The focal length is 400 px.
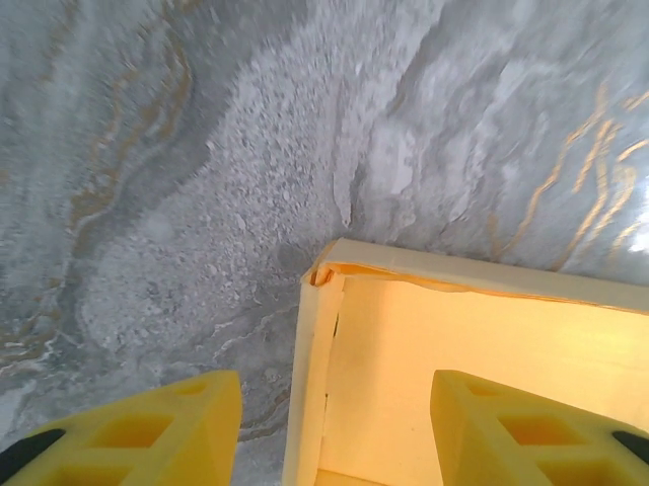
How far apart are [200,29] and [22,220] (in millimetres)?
112

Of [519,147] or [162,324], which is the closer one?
[519,147]

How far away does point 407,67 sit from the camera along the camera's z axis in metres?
0.125

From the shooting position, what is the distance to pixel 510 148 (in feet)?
0.410

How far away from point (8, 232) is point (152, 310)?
7.3cm

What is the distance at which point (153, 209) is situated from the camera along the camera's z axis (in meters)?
0.154

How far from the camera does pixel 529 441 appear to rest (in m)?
0.071

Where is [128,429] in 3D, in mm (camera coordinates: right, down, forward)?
(-37, 34, 72)

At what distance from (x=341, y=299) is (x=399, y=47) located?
8.5 centimetres

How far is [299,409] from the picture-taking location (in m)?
0.113

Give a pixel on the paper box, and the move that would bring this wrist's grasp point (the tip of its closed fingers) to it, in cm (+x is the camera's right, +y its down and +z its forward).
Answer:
(466,345), offset (4.8, 0.1, 4.8)

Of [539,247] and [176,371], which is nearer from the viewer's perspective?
[539,247]

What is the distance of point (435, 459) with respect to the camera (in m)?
0.154

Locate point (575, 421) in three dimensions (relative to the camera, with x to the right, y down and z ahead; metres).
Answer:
(0.041, 0.030, 0.066)

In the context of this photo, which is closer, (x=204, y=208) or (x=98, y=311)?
(x=204, y=208)

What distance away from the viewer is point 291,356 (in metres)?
0.158

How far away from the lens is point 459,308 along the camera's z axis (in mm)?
138

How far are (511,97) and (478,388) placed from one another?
0.089m
